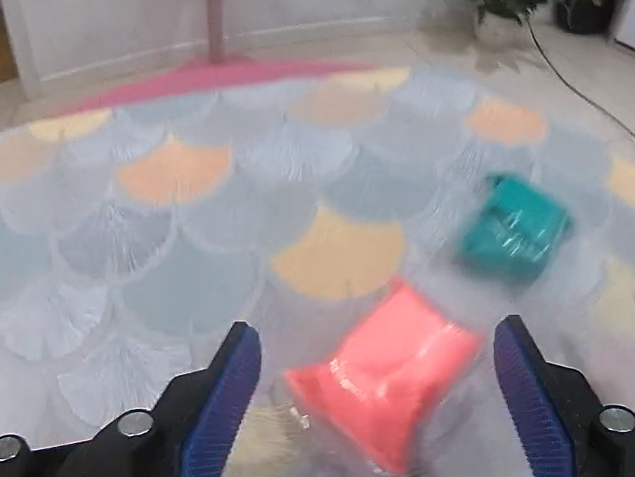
In the picture, if the coral-pink packet located at (386,379) slid a little to the left, would the sideways gap between the coral-pink packet located at (386,379) and the teal packet located at (513,231) widen? -> yes
Suppose the coral-pink packet located at (386,379) and the teal packet located at (513,231) trade spots. Would the coral-pink packet located at (386,379) then be the one farther left in the image? -> no
